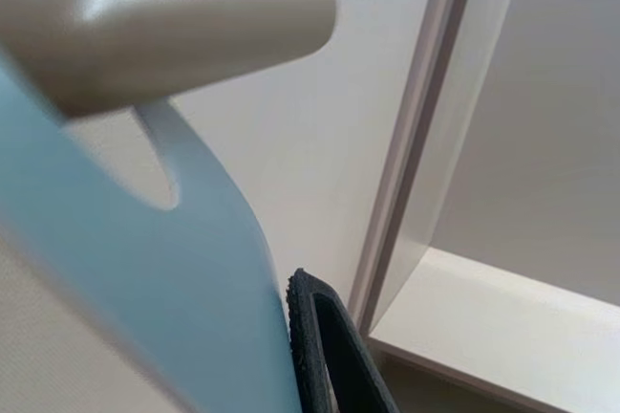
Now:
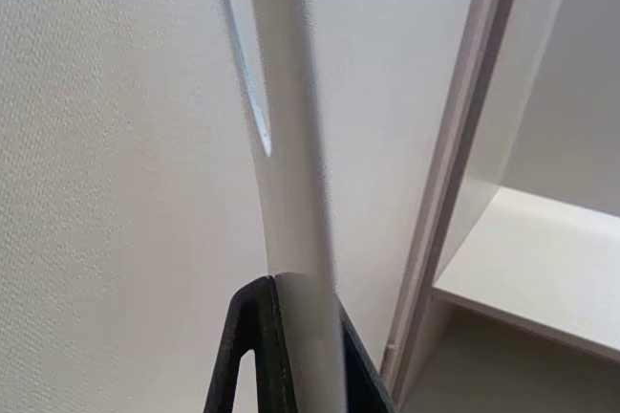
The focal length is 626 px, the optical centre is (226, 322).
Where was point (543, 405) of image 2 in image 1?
out of view
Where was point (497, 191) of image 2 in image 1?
[426, 251]
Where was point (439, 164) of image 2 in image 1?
[377, 224]
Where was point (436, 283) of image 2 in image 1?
[371, 333]
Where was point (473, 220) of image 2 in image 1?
[405, 276]
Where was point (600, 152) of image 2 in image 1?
[513, 218]
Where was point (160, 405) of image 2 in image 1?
out of view
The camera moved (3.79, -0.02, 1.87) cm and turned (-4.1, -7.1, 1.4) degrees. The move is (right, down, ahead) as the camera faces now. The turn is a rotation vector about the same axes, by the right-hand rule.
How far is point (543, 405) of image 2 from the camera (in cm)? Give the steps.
In image 1: out of view, so can't triangulate
Depth by eye ≈ 124.7 cm
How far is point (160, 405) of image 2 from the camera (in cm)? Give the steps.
In image 1: out of view, so can't triangulate
Depth by eye ≈ 36.4 cm
